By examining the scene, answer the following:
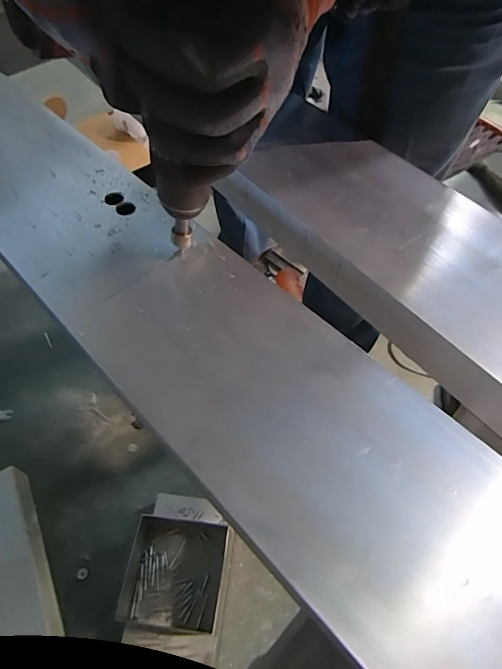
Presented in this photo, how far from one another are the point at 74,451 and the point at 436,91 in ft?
2.854

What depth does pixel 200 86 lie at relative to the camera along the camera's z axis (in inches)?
8.24

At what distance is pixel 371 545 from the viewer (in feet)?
0.806

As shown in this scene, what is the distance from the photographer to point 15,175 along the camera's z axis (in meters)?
0.430

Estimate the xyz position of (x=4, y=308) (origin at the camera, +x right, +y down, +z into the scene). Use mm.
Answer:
(-642, -68, 1099)

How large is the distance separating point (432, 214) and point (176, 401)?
0.293m

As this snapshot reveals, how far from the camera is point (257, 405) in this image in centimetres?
29.7

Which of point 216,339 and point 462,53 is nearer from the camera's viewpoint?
point 216,339

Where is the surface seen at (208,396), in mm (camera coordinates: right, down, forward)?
(-30, 43, 294)

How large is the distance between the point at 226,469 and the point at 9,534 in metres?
0.149

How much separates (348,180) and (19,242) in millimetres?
317

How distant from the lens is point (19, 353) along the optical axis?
3.375 feet

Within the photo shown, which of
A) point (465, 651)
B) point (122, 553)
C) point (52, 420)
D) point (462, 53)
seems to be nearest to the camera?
point (465, 651)

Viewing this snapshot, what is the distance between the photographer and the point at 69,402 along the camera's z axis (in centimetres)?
95.5

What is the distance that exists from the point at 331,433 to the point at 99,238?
0.267 metres

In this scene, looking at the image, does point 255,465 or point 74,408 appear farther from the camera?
point 74,408

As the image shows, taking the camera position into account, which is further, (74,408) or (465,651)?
(74,408)

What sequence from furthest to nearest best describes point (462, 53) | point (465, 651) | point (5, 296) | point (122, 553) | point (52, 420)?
1. point (5, 296)
2. point (52, 420)
3. point (122, 553)
4. point (462, 53)
5. point (465, 651)

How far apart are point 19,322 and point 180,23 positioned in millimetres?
1051

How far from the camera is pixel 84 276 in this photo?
14.11 inches

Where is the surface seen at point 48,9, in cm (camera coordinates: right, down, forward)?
(-11.4, -18.3, 23.7)

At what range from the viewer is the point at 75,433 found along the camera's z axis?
914 millimetres

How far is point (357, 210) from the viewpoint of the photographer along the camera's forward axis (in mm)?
399
